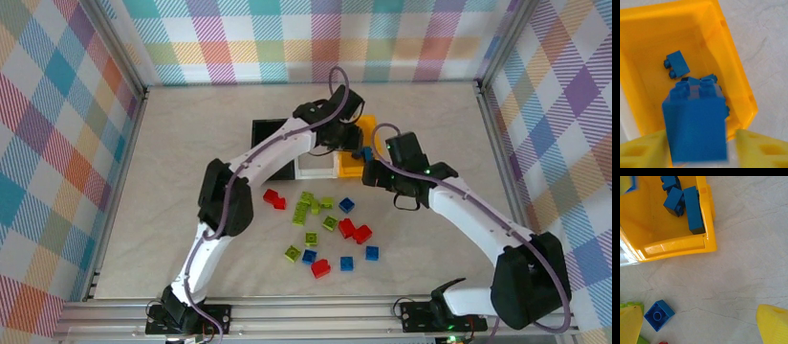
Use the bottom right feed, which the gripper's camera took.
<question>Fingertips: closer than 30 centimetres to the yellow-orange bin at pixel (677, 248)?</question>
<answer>yes</answer>
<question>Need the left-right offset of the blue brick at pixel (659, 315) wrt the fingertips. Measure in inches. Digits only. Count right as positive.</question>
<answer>-2.3</answer>
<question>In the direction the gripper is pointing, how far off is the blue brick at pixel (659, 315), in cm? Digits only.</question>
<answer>8.2</answer>
